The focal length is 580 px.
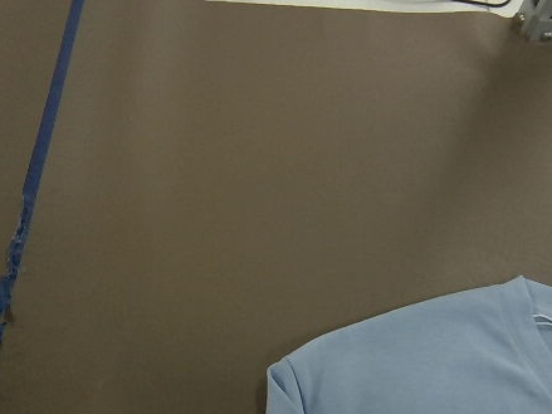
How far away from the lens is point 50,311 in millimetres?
334

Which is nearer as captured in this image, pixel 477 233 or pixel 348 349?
pixel 348 349

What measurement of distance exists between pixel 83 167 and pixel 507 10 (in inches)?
20.16

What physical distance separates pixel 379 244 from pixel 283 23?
0.672ft

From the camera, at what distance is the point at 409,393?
1.050ft

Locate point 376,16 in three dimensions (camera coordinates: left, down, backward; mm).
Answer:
(-81, -153, -483)

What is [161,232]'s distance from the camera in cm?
36.6

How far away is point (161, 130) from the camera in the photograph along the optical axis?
408 millimetres

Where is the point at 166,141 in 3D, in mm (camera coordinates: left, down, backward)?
(75, -44, -403)

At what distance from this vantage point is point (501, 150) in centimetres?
41.8

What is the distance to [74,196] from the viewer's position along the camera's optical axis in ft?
1.232

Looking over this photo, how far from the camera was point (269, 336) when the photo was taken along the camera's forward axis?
0.334 metres

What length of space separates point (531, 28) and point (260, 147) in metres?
0.247

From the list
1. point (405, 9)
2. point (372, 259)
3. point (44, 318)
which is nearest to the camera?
point (44, 318)

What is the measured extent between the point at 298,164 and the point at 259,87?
7.3 cm

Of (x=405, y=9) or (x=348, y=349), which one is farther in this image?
(x=405, y=9)

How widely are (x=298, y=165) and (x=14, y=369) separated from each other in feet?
0.704

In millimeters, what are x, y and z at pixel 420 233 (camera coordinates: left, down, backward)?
(-93, 17, -378)

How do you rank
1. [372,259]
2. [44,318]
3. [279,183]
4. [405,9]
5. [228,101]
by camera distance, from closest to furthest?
[44,318] → [372,259] → [279,183] → [228,101] → [405,9]

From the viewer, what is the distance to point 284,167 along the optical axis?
39.9 cm

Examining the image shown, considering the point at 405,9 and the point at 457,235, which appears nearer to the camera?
the point at 457,235

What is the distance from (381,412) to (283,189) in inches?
6.08

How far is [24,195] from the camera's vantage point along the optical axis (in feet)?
1.227
